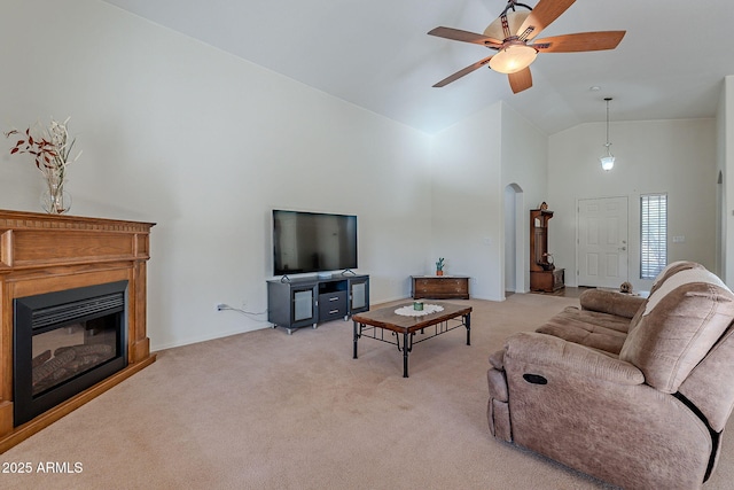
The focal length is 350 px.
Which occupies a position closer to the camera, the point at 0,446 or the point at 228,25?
the point at 0,446

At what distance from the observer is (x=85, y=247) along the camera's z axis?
2.45 m

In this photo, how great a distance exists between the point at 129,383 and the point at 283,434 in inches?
58.9

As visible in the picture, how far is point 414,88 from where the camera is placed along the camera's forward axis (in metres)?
5.14

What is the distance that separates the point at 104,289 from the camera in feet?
8.67

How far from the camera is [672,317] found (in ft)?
4.41

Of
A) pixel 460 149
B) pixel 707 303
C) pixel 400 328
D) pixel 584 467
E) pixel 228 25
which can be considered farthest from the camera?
pixel 460 149

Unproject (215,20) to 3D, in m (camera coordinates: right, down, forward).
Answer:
(-1.49, -2.20, 3.40)

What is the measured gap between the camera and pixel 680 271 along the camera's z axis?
2133 mm

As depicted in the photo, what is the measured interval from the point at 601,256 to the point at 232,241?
754 centimetres

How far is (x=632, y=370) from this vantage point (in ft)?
4.69

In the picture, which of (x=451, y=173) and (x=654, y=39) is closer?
(x=654, y=39)

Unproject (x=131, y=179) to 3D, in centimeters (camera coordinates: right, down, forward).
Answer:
(-220, -61, 325)

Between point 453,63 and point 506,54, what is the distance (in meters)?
1.98

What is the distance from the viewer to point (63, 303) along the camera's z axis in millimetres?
2311

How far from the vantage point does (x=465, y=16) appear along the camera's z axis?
399 cm

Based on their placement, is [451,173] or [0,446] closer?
[0,446]

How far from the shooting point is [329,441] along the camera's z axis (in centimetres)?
190

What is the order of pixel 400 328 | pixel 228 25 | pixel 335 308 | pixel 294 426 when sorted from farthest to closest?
1. pixel 335 308
2. pixel 228 25
3. pixel 400 328
4. pixel 294 426

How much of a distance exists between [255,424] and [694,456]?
6.81 ft

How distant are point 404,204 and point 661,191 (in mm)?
5128

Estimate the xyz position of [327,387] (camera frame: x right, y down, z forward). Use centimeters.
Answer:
(-29, 106, 258)

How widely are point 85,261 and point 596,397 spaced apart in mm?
3149
